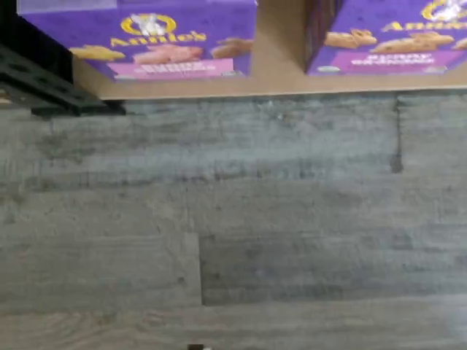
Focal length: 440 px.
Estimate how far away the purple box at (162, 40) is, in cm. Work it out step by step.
Real size ≈ 13.5 cm
Edges: (55, 40), (252, 40)
Size in the image = 252 - 55 = 197 px
Depth = focal length · real size / size in the image = 440 · 13.5 / 197 = 30.2 cm
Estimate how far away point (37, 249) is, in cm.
52.4
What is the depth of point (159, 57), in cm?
35.0
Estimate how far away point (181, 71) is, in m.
0.403
